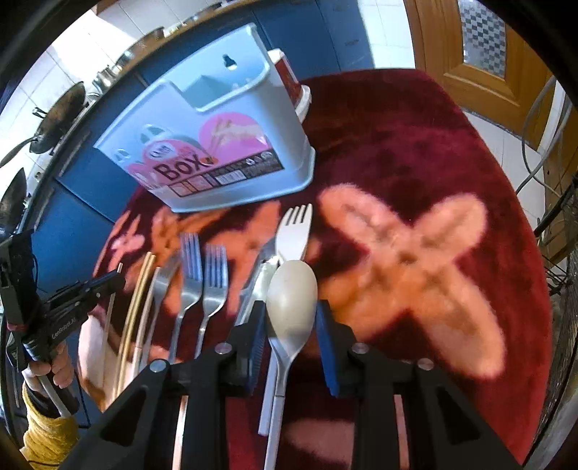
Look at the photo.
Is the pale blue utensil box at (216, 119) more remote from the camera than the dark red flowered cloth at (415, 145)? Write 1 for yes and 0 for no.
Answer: 0
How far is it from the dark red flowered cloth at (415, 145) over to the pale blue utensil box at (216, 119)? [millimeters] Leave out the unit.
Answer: 176
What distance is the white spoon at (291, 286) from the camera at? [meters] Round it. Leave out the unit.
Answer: 0.12
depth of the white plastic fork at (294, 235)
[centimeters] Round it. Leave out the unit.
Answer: 16
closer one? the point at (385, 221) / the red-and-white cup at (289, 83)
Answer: point at (385, 221)
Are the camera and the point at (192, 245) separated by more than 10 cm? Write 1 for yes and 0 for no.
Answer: 1
